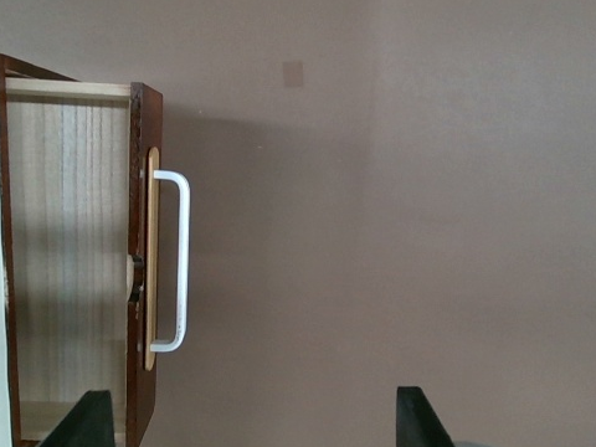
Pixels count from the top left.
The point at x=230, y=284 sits 0.61 m from the camera.
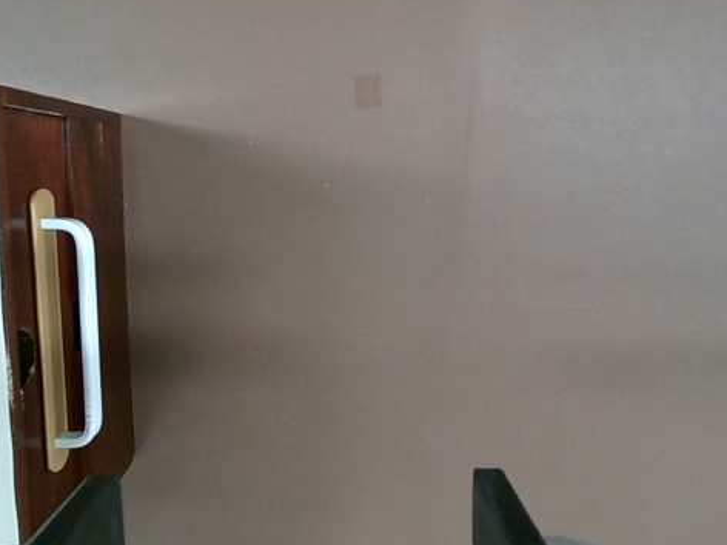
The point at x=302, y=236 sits 0.58 m from the camera.
